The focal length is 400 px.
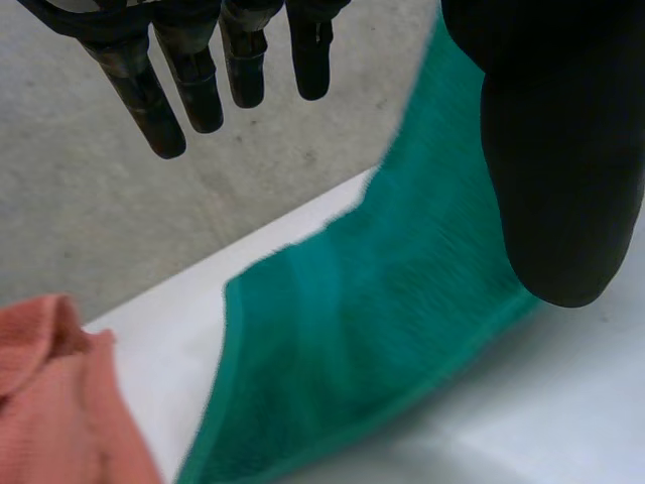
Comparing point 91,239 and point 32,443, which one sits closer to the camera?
point 32,443

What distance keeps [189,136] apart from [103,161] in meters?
0.131

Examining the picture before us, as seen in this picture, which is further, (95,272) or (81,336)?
(95,272)

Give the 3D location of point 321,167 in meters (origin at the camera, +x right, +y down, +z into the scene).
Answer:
(-0.003, -0.147, 0.754)

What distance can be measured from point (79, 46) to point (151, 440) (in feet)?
1.776

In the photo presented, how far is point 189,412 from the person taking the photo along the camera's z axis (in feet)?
0.845

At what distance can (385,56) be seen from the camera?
2.654 feet

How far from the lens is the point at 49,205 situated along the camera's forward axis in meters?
0.536

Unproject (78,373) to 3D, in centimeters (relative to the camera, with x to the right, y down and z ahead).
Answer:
(-20.6, 10.8, 33.0)

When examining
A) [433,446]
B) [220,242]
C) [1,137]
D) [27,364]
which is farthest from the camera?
[220,242]

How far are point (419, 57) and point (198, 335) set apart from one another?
76.9cm

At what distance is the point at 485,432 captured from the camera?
184mm

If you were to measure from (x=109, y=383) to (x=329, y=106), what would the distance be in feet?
1.961

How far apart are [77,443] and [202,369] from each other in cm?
9.5

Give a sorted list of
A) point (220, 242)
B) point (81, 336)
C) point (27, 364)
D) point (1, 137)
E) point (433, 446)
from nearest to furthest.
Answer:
point (433, 446)
point (27, 364)
point (81, 336)
point (1, 137)
point (220, 242)

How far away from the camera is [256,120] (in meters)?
0.678

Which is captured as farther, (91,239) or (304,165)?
(304,165)

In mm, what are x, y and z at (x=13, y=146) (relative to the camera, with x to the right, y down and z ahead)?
(-403, -129, 510)

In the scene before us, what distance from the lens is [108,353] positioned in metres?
0.403

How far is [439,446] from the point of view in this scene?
18.3 centimetres

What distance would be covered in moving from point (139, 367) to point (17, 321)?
11.1cm

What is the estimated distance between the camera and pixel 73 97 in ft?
1.767

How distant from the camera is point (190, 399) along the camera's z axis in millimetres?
271
